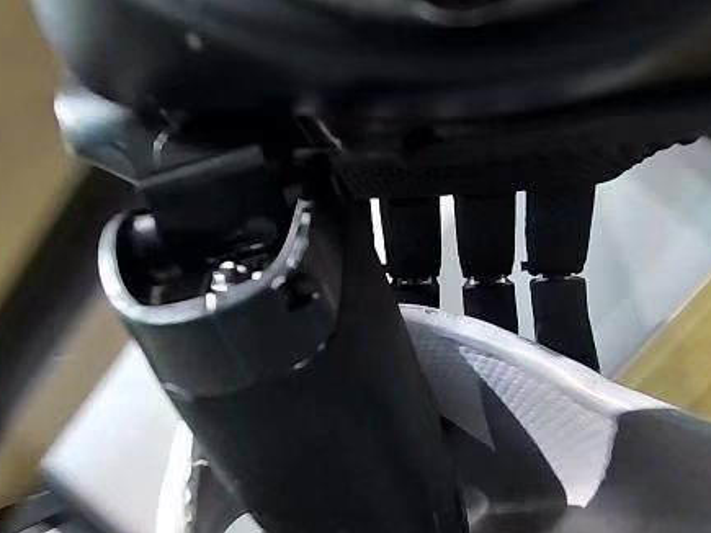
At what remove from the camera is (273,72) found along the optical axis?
0.052m

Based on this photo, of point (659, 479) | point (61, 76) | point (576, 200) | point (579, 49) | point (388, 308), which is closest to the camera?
point (579, 49)

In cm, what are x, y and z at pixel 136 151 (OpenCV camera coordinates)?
(-2.5, -1.3, 6.1)

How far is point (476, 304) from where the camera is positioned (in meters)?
0.135

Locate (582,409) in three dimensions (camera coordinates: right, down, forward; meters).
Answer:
(0.046, 0.029, 0.094)

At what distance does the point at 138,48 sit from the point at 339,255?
2.9 cm

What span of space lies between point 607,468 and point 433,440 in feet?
0.163

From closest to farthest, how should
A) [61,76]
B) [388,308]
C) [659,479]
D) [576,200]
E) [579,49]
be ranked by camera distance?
[579,49] < [388,308] < [659,479] < [576,200] < [61,76]

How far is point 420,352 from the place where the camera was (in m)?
0.097

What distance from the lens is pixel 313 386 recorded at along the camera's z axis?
62 millimetres

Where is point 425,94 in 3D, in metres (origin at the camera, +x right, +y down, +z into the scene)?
(0.007, -0.018, 0.052)

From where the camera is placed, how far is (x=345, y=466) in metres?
0.068

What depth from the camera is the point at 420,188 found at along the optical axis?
83mm

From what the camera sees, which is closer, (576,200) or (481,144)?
(481,144)

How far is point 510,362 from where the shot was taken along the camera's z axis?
0.094 m

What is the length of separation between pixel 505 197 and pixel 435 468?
0.073 m

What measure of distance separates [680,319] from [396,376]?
27.8 cm

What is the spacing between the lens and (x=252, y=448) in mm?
66

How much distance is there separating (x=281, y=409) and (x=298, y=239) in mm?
22

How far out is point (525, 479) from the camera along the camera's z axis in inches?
4.04

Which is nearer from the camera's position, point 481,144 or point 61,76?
point 481,144

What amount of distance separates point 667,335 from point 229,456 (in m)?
0.291
